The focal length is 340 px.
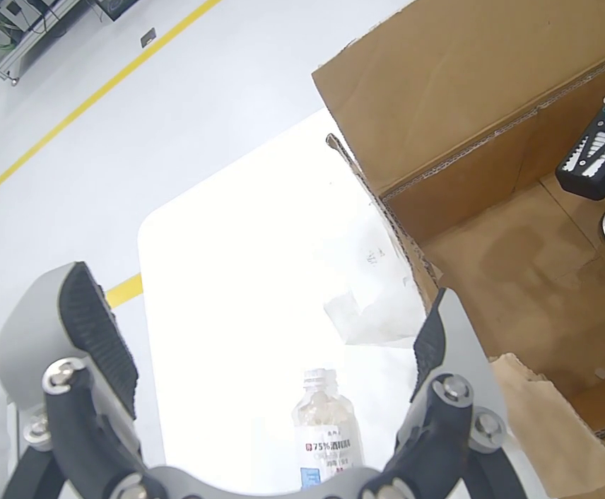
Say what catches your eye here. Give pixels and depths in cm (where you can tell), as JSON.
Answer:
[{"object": "table", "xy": [220, 266], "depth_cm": 55.9}, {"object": "clear bottle", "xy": [323, 423]}]

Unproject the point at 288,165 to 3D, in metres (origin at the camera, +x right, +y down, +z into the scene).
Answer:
(-0.025, -0.140, 0.576)

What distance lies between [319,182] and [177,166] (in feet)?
4.182

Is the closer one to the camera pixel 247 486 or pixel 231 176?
pixel 247 486

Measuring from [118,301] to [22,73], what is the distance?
2798 mm

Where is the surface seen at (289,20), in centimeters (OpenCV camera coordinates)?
(-6.3, -110.1, 166.5)

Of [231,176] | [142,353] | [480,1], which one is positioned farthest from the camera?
[142,353]

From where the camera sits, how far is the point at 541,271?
0.396m

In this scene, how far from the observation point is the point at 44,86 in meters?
2.486

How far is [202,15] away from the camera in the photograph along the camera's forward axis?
1.948 metres

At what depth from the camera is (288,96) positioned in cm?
150.3

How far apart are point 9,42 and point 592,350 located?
3.961m

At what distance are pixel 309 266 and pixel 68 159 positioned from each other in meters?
2.194

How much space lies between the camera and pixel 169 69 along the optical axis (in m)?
1.890

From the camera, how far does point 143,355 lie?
129.9cm

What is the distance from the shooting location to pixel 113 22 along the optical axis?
2352 millimetres

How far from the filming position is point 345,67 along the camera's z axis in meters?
0.276

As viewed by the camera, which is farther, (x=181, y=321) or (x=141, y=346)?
(x=141, y=346)
